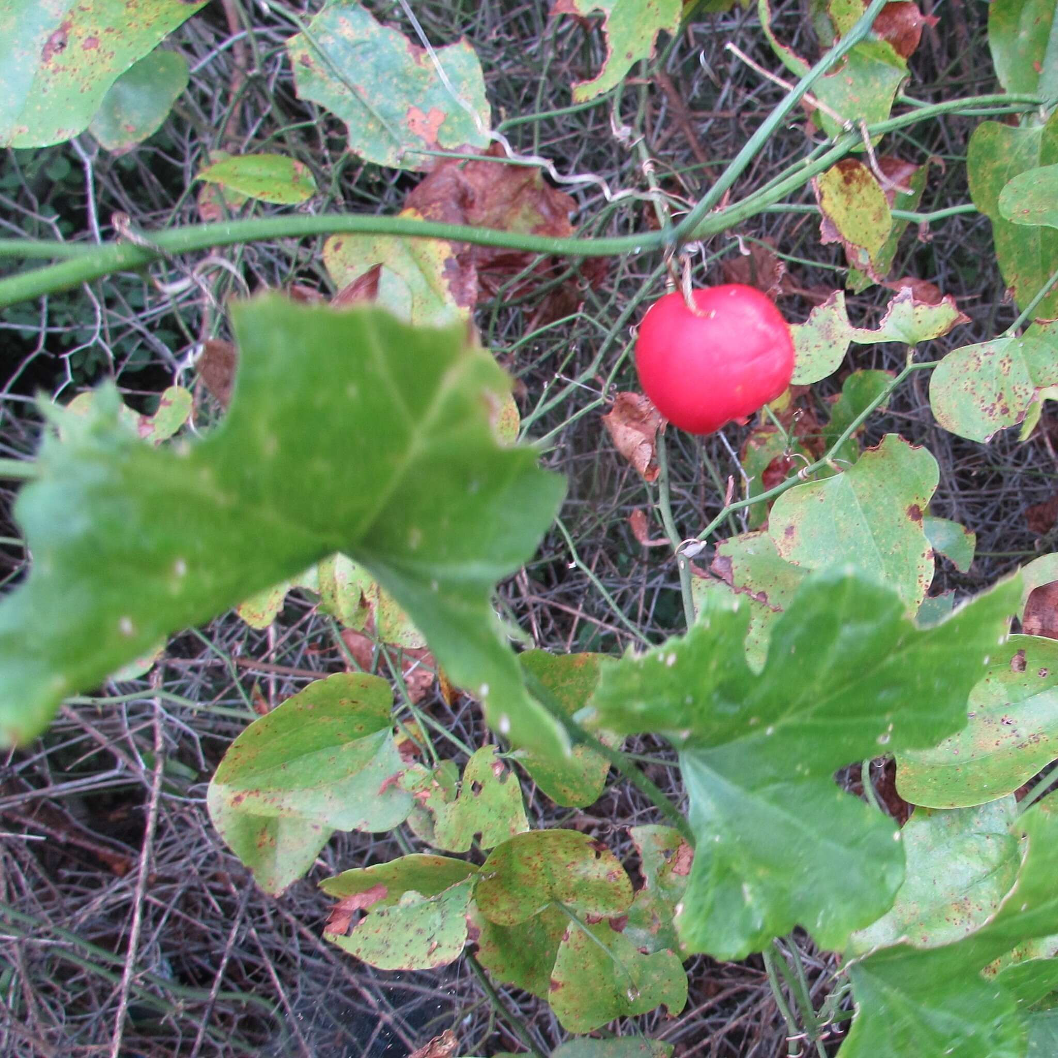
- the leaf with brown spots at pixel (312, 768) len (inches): 1.8
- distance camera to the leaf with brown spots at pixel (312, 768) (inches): 11.9
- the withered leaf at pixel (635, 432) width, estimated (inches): 0.5
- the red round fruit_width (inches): 1.3
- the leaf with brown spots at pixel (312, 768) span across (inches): 1.3
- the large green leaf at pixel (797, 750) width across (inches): 2.7
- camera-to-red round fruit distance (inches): 10.9
